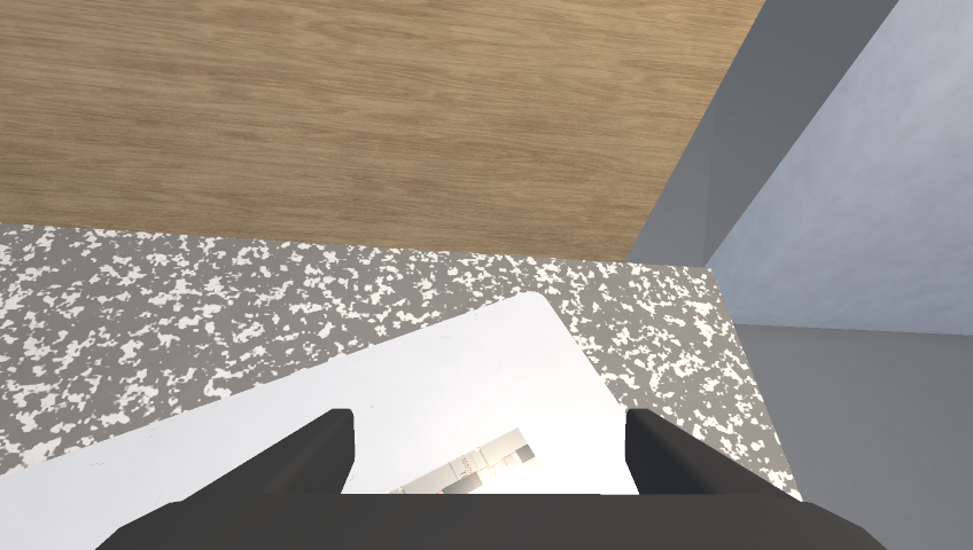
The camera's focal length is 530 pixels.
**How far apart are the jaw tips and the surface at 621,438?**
It's 36.1 centimeters.

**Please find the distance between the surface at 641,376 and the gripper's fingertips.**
Something like 40.2 centimeters.

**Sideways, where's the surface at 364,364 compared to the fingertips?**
11.1 centimeters to the left, more or less.

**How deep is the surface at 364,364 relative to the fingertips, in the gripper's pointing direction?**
Around 32.4 centimeters to go.

